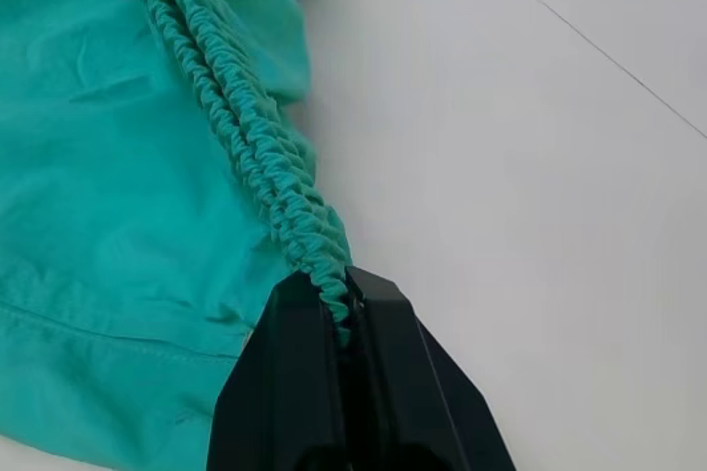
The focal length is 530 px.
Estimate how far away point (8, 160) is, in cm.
16.9
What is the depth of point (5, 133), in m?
0.17
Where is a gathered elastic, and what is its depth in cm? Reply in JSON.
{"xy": [255, 143], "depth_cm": 9.1}
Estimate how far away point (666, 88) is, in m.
0.26
